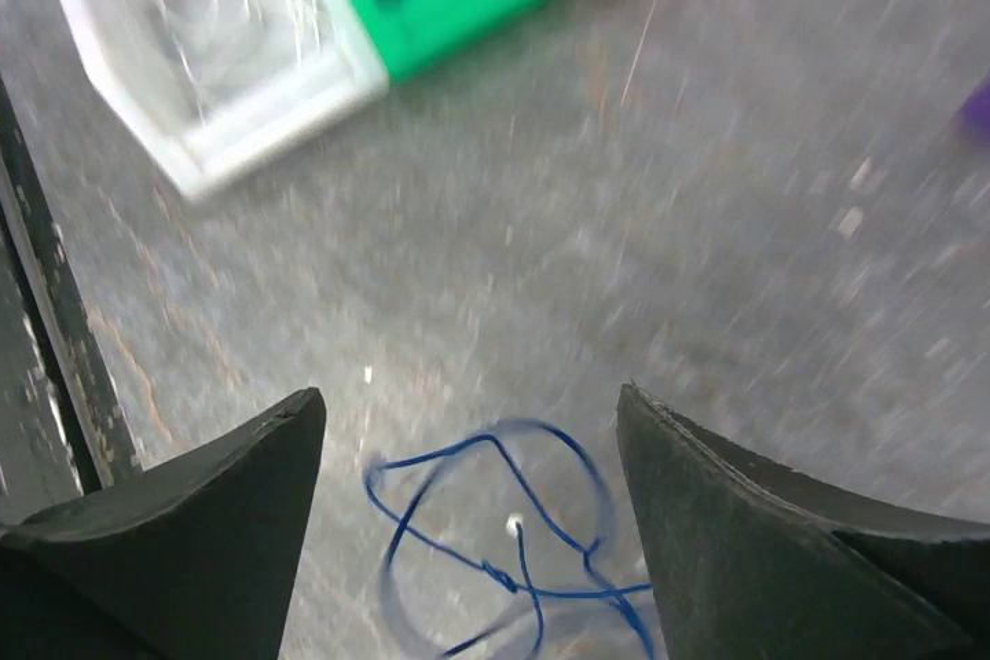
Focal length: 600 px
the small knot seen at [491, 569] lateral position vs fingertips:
Right: 0.3 inches.
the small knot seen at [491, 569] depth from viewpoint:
10.1 inches.
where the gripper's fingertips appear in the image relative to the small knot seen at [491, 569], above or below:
Above.
